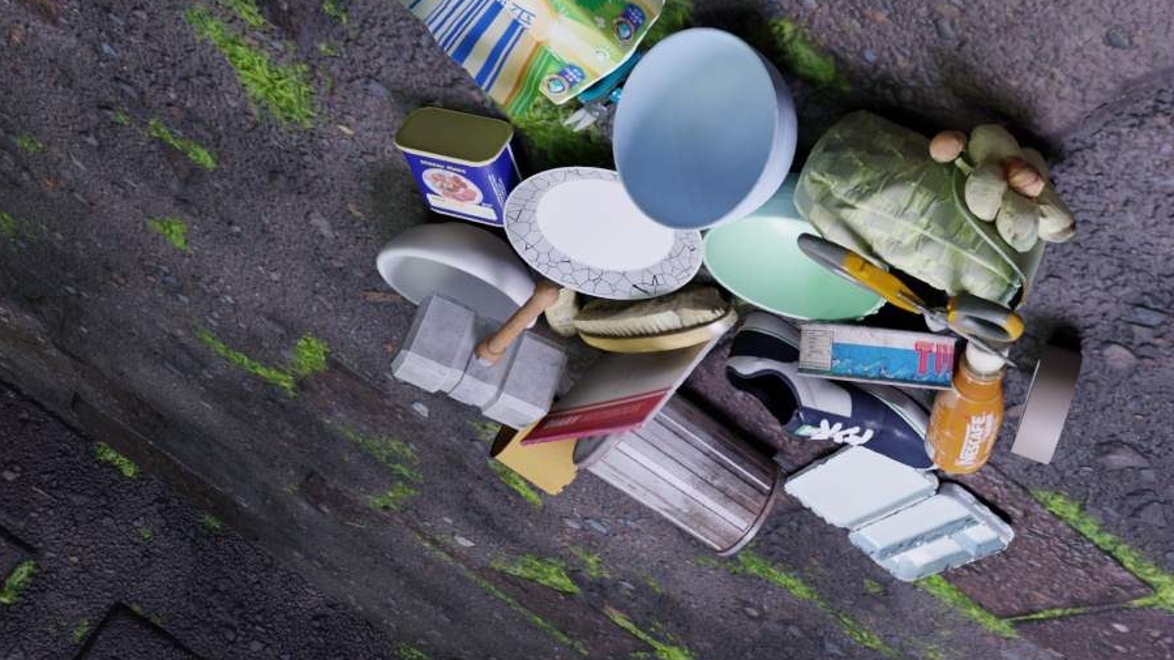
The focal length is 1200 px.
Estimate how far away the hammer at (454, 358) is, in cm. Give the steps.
Opposite edges: (407, 332), (554, 396)
Actual span parallel to the image plane ≈ 15.5 cm
Apparent span = √((554 - 407)² + (396 - 332)²) = 160 px
Distance from the camera = focal length × actual span / apparent span = 1200 × 15.5 / 160 = 116.2 cm
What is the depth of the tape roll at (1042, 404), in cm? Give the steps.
Opposite edges: (1065, 348), (1030, 459)
Actual span parallel to the image plane ≈ 9.4 cm
Apparent span = √((1065 - 1030)² + (459 - 348)²) = 116 px
Distance from the camera = focal length × actual span / apparent span = 1200 × 9.4 / 116 = 97.2 cm
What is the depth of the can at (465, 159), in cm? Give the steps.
Opposite edges: (393, 137), (513, 137)
Actual span parallel to the image plane ≈ 11.4 cm
Apparent span = 513 - 393 = 120 px
Distance from the camera = focal length × actual span / apparent span = 1200 × 11.4 / 120 = 114.0 cm
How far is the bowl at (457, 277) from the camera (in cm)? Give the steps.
Opposite edges: (382, 247), (533, 290)
Actual span parallel to the image plane ≈ 16.5 cm
Apparent span = √((533 - 382)² + (290 - 247)²) = 157 px
Distance from the camera = focal length × actual span / apparent span = 1200 × 16.5 / 157 = 126.1 cm
